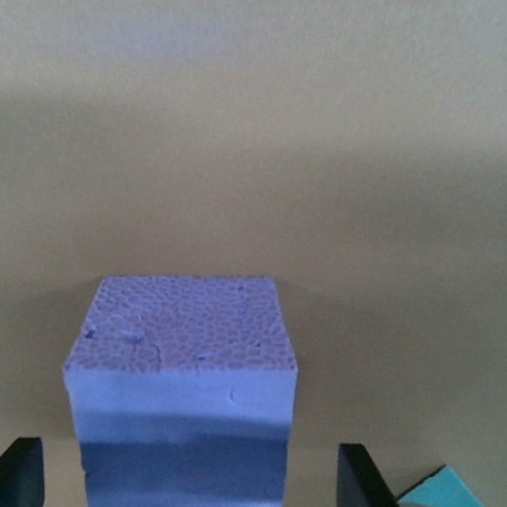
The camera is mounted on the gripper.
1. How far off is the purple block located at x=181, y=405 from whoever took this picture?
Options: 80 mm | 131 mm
131 mm
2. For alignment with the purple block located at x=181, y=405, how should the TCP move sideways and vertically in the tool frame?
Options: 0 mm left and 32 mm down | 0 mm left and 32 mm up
0 mm left and 32 mm up
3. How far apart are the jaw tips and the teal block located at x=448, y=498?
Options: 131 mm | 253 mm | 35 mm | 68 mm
131 mm
